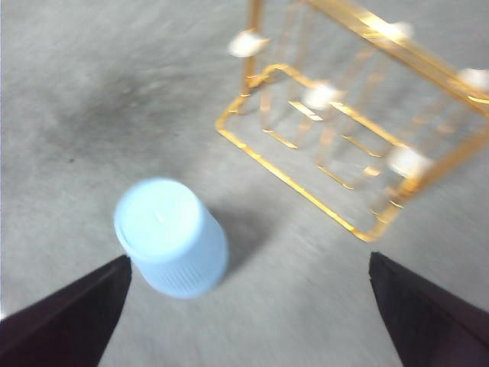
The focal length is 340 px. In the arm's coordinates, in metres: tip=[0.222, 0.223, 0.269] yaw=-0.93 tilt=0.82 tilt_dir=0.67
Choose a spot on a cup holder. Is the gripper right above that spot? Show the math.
Cup holder: at (321, 95)
Going straight down, the gripper lands at: (255, 320)
Offset right in the picture ~ 0.053 m
Offset up in the picture ~ 0.154 m
Picture right, in the arm's axes = (cos(yaw), sin(yaw)) = (cos(-0.93), sin(-0.93)) = (0.598, -0.802)
Picture up, in the arm's axes = (-sin(yaw), cos(yaw)) = (0.802, 0.598)
Move = offset right * picture right + offset up * picture up = 0.053 * (0.598, -0.802) + 0.154 * (0.802, 0.598) = (0.155, 0.050) m
New position = tip + move = (0.222, 0.223) + (0.155, 0.050) = (0.377, 0.273) m
Distance to move = sqrt(0.155**2 + 0.050**2) = 0.163 m
Lined up (within 0.02 m)? 0.163 >= 0.02, so no
